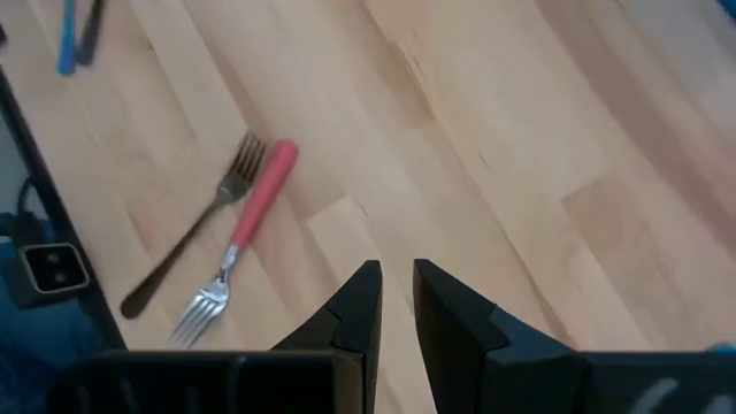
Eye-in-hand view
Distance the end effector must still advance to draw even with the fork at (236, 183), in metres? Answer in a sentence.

Projected onto the approach axis, the distance from the fingertips to the fork at (236, 183) comes to 0.207 m.

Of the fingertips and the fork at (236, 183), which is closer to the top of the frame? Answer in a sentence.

The fork at (236, 183) is nearer the top of the frame than the fingertips.

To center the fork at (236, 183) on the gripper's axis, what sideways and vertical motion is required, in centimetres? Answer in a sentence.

The in-plane displacement from the gripper axis to the fork at (236, 183) amounts to 12.0 cm left and 3.6 cm down.

